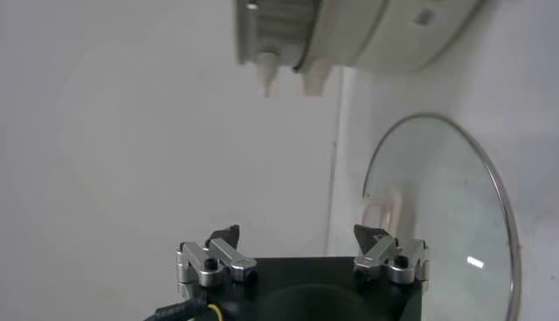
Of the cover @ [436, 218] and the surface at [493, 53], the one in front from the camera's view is the surface at [493, 53].
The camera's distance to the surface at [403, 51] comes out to 281 millimeters.
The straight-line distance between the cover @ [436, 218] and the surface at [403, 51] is 178 millimeters.
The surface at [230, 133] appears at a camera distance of 647 millimeters.
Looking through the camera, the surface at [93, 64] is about 598 millimeters away.
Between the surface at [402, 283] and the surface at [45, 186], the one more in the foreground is the surface at [402, 283].
